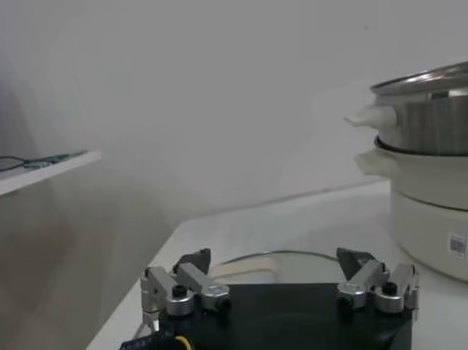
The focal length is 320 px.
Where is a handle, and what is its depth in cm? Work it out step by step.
Location: (376, 117)
Opposite edges: (344, 117), (396, 117)
Size in the image = 396 - 344 = 52 px
Real size ≈ 6.3 cm
Distance = focal length × real size / size in the image = 320 × 6.3 / 52 = 38.8 cm
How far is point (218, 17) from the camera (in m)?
0.647
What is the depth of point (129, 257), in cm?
81.3
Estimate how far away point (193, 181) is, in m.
0.745
